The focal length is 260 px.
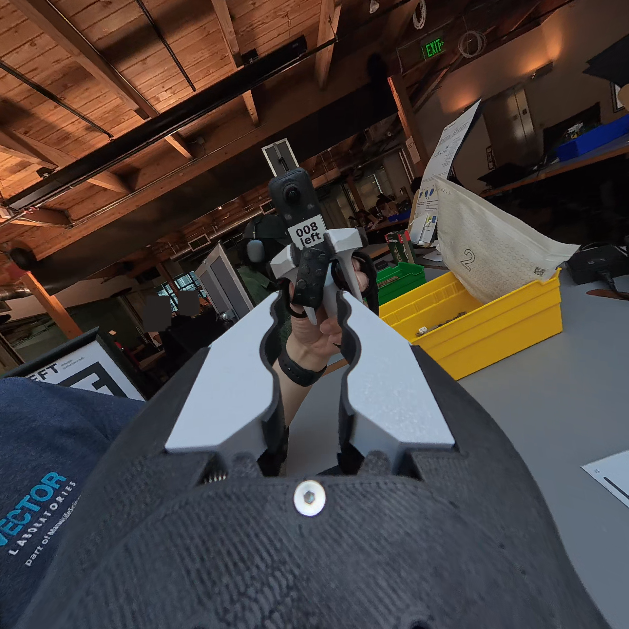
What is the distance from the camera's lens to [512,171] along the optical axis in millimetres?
1960

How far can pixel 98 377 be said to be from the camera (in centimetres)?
61.7

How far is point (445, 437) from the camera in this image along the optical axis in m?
0.065

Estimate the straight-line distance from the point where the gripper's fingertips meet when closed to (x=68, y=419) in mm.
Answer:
359

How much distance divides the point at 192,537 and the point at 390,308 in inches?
22.50

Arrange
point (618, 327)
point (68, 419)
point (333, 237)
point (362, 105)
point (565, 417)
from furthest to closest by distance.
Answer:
point (362, 105)
point (618, 327)
point (68, 419)
point (565, 417)
point (333, 237)

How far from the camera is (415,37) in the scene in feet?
13.320

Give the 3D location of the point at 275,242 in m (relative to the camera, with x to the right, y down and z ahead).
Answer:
(-0.150, -0.276, 1.017)

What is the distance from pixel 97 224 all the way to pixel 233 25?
12.523ft

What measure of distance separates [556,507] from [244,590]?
1.012 feet

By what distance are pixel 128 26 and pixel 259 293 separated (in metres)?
3.208

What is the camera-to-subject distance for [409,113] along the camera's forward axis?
14.844 ft

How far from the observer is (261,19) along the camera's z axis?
2945 mm

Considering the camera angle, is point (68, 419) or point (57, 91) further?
point (57, 91)

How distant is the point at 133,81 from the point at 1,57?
3.485 ft

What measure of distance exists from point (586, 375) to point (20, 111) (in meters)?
4.536

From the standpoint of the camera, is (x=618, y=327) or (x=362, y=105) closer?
(x=618, y=327)

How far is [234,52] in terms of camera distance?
9.283ft

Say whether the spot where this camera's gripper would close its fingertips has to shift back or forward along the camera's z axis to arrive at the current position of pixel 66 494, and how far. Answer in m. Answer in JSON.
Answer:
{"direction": "forward", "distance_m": 0.105}

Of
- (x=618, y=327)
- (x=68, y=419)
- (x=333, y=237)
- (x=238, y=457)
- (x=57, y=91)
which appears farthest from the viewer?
(x=57, y=91)

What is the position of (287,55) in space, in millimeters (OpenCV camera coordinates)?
(-309, -2990, 3051)

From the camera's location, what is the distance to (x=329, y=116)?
447.8 centimetres

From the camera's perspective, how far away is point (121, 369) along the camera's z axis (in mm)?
644

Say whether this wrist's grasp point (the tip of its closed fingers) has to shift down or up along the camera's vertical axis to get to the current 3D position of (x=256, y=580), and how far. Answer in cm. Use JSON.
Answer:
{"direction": "down", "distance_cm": 5.4}

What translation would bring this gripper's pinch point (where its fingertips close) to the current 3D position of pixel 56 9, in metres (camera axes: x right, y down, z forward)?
(-1.977, -2.327, 1.869)

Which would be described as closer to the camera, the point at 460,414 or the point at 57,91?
the point at 460,414

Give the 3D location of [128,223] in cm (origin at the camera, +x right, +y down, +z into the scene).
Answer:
(-332.8, -162.2, 472.4)
